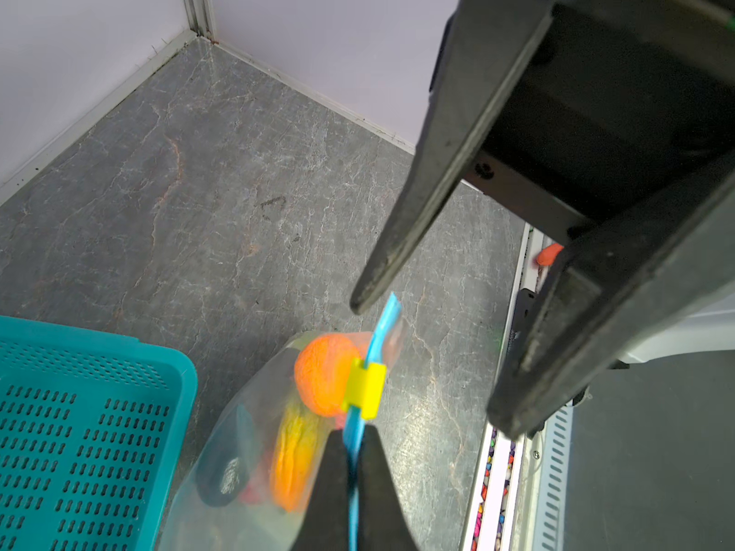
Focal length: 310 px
Along the camera's viewing axis, the spot at (290, 247) is 46 centimeters out.
The camera is separated from the spot at (89, 495) by 30 centimeters.
The nearer to the camera, of the spot at (692, 480) and the spot at (40, 525), is the spot at (40, 525).
